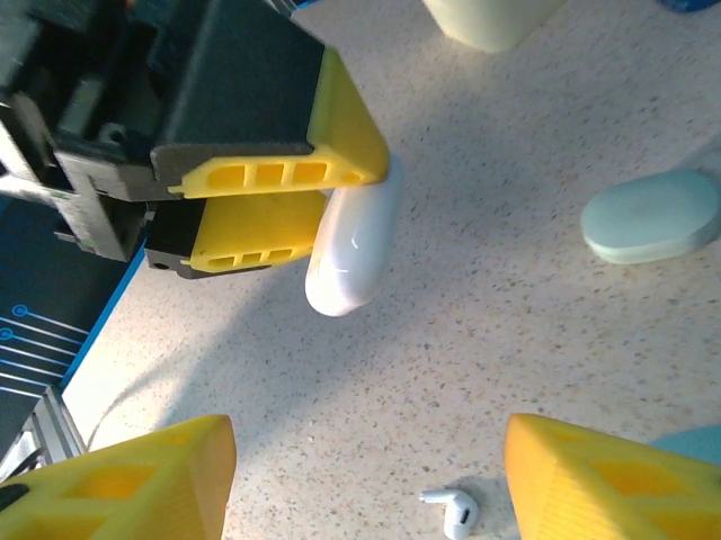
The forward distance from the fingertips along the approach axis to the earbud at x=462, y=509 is 3 inches.
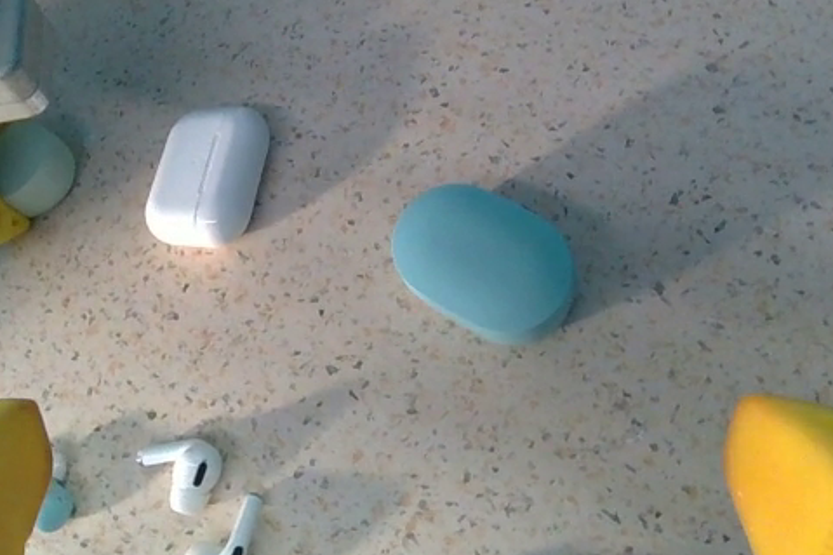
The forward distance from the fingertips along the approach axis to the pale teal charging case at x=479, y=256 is 4 inches.
